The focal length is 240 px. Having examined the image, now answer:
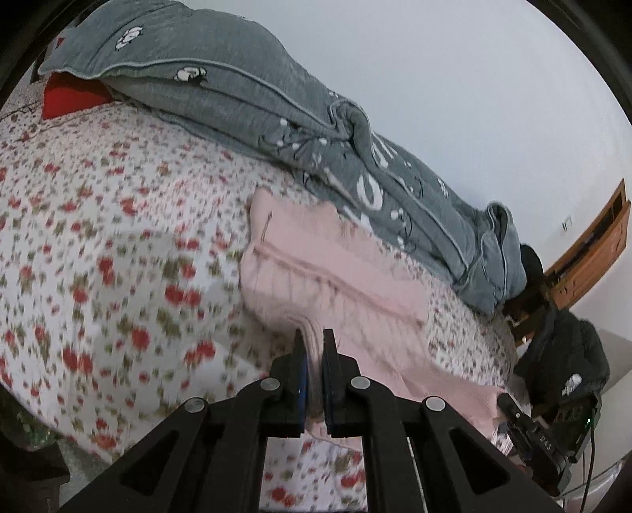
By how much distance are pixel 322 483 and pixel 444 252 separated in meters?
0.669

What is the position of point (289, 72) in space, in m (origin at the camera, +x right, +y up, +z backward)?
(-0.053, 0.475, -0.421)

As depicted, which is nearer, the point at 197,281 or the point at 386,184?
the point at 197,281

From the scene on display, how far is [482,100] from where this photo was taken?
1.885 ft

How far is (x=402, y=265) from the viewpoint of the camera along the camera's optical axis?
0.609 meters

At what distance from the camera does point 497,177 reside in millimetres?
784

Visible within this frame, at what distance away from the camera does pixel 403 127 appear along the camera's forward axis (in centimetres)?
72.0

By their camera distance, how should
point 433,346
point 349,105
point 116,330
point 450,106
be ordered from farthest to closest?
1. point 450,106
2. point 349,105
3. point 433,346
4. point 116,330

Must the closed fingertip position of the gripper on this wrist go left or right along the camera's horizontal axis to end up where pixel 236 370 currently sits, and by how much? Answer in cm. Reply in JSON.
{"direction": "left", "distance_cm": 7.5}

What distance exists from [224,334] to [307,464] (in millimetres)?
172

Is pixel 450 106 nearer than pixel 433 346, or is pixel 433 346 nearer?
pixel 433 346

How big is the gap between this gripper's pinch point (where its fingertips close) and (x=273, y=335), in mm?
148

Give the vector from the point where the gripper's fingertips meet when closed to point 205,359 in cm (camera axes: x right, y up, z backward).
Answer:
(-10.4, -4.8, -8.1)

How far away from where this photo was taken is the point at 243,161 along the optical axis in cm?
49.8

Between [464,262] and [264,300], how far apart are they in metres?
0.678

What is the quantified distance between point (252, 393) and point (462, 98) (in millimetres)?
1048

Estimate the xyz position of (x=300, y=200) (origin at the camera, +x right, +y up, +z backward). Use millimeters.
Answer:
(-26, 163, -520)

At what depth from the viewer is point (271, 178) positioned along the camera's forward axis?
1.687ft

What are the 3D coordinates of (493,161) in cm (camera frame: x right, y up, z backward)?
(77.7, 48.5, -74.0)

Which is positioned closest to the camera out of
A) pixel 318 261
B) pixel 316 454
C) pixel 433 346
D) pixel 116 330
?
pixel 116 330

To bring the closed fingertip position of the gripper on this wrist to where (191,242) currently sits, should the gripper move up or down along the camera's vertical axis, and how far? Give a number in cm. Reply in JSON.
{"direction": "up", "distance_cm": 7.5}

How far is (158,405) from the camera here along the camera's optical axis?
169 millimetres

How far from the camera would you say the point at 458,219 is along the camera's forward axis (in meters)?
0.677

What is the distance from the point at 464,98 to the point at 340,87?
1.566 feet

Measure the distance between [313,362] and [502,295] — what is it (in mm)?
913

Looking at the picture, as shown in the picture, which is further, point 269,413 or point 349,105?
point 349,105

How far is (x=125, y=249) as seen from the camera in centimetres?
21.8
